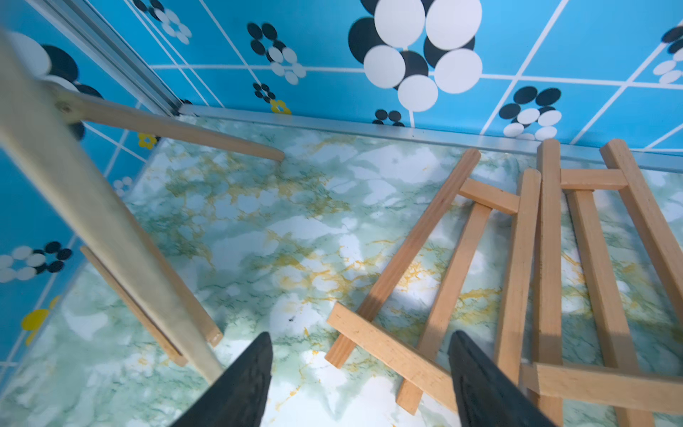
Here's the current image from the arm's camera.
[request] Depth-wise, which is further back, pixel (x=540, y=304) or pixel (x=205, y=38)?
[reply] The farther one is pixel (x=205, y=38).
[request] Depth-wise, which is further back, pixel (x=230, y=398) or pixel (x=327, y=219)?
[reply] The farther one is pixel (x=327, y=219).
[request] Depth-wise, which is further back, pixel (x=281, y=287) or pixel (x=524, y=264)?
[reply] The farther one is pixel (x=281, y=287).
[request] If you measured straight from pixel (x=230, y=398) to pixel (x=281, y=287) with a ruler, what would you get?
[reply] Looks like 22.7 cm.
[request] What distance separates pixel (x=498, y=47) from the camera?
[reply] About 26.5 cm from the camera.
